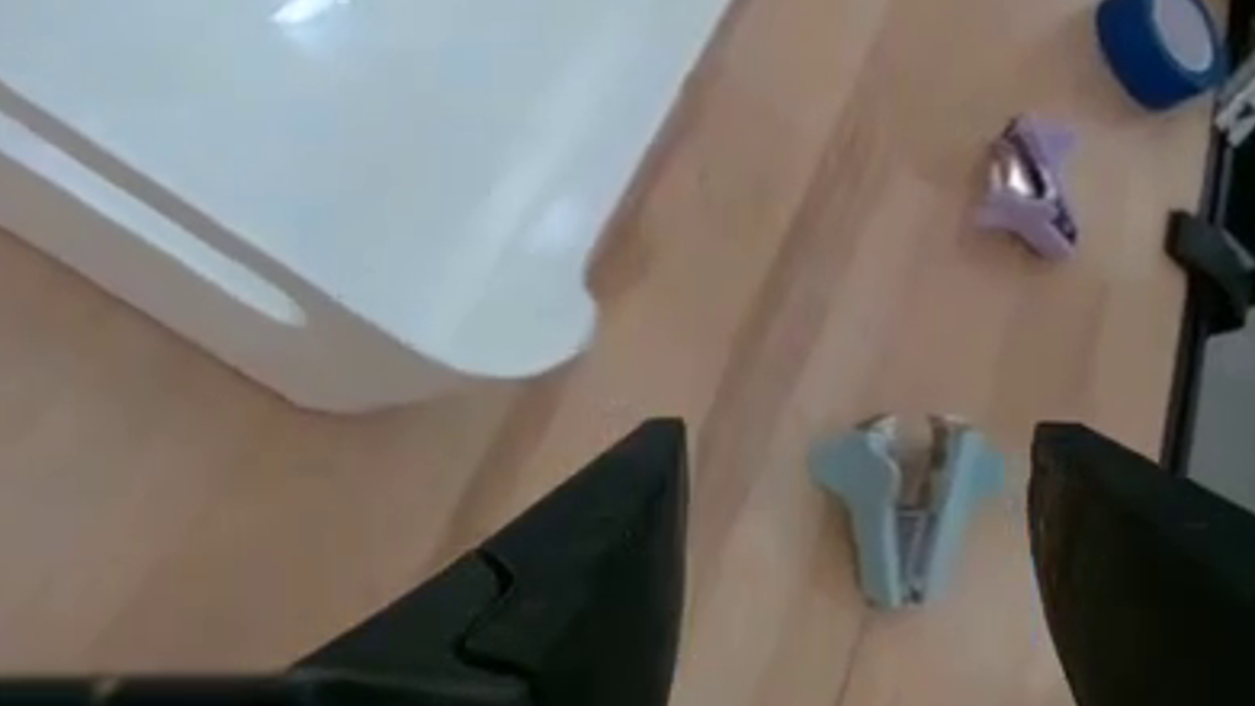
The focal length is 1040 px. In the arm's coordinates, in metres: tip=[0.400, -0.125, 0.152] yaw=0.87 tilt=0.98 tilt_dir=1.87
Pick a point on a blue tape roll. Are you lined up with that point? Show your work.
Blue tape roll: pixel (1157, 36)
Spot straight below the gripper: (355, 592)
Error right in the picture ≈ 0.298 m
Error up in the picture ≈ 0.256 m
Picture right, in the arm's axes = (cos(yaw), sin(yaw)) = (cos(0.87), sin(0.87)) = (0.645, 0.764)
Picture up, in the arm's axes = (-sin(yaw), cos(yaw)) = (-0.764, 0.645)
Move = error right × picture right + error up × picture up = 0.298 × (0.645, 0.764) + 0.256 × (-0.764, 0.645) = (-0.003, 0.393) m
New position = tip + move = (0.400, -0.125) + (-0.003, 0.393) = (0.397, 0.268) m
Length of the move = √((-0.003)² + 0.393²) = 0.393 m
Lined up (within 0.02 m)? 0.393 ≥ 0.02, so no
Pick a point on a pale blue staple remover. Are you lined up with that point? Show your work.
Pale blue staple remover: pixel (893, 508)
Spot straight below the gripper: (355, 592)
Error right in the picture ≈ 0.136 m
Error up in the picture ≈ 0.031 m
Picture right, in the arm's axes = (cos(yaw), sin(yaw)) = (cos(0.87), sin(0.87)) = (0.645, 0.764)
Picture up, in the arm's axes = (-sin(yaw), cos(yaw)) = (-0.764, 0.645)
Move = error right × picture right + error up × picture up = 0.136 × (0.645, 0.764) + 0.031 × (-0.764, 0.645) = (0.064, 0.124) m
New position = tip + move = (0.400, -0.125) + (0.064, 0.124) = (0.464, -0.001) m
Length of the move = √(0.064² + 0.124²) = 0.140 m
Lined up (within 0.02 m)? 0.140 ≥ 0.02, so no
